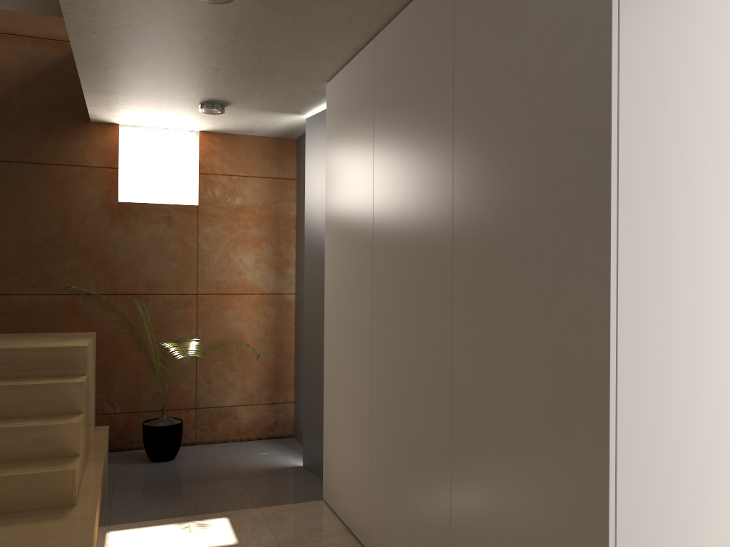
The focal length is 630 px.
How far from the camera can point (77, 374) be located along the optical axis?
3.86 meters

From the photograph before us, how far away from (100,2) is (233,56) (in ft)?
2.57

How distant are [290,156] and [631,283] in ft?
13.6

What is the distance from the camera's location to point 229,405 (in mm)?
5160

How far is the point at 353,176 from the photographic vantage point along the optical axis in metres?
3.30

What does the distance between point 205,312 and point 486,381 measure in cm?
348

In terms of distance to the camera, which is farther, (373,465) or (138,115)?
(138,115)

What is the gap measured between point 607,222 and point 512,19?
0.78 m

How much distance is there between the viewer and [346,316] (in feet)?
11.1

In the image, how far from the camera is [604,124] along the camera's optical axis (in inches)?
61.0

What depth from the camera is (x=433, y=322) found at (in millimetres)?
2417

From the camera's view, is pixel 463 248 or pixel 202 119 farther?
pixel 202 119

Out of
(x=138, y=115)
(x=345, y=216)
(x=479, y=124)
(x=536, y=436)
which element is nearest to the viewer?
(x=536, y=436)

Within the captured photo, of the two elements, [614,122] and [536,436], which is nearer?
[614,122]

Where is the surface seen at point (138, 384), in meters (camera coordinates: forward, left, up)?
(4.92, 1.76, -0.87)

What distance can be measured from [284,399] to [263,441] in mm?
379

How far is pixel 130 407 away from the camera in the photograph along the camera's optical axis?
489 cm

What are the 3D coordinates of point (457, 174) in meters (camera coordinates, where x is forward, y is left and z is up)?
(2.25, -0.33, 0.35)

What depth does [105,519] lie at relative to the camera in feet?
11.6

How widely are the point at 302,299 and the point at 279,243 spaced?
540 mm

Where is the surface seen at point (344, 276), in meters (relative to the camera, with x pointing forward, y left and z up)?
(3.42, 0.11, -0.02)

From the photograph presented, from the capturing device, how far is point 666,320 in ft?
5.20

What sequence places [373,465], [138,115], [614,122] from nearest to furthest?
1. [614,122]
2. [373,465]
3. [138,115]
